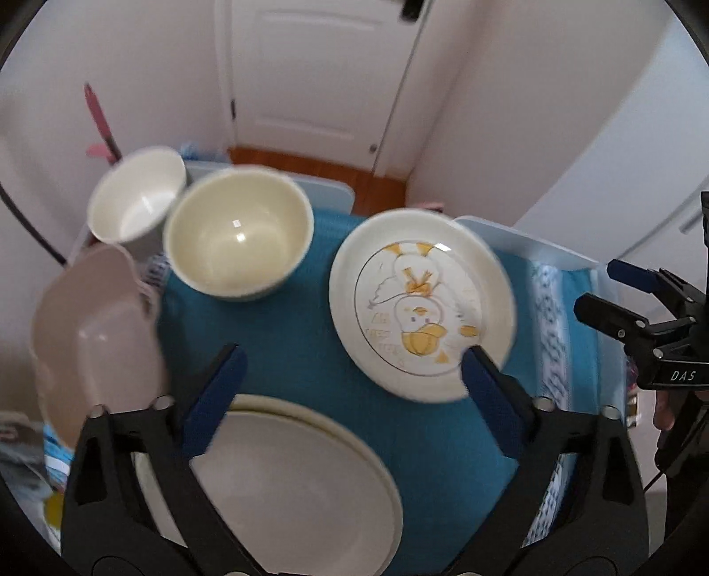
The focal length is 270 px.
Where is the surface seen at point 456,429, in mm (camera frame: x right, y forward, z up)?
(92, 199, -133)

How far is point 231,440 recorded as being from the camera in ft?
0.477

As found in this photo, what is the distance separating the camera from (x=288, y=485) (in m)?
0.143

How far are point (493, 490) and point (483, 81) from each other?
0.862 meters

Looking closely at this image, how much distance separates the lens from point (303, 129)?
43.44 inches

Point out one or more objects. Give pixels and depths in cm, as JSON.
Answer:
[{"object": "yellow duck drawing", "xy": [421, 306], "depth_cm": 24.0}]

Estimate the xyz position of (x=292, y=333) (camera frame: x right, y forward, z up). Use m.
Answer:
(-0.047, 0.212, -0.045)

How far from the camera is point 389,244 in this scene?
0.257 metres

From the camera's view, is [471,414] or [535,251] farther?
[535,251]

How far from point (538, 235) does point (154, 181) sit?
1.865 ft

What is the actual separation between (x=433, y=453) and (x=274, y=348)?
160 millimetres

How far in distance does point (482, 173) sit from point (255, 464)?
630 mm

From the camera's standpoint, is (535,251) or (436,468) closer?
(436,468)

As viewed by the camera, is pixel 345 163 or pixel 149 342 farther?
pixel 345 163

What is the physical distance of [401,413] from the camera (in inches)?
7.85

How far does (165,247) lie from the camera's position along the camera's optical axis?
6.26 inches

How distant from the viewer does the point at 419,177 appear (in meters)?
1.075

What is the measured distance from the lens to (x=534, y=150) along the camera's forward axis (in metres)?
0.336
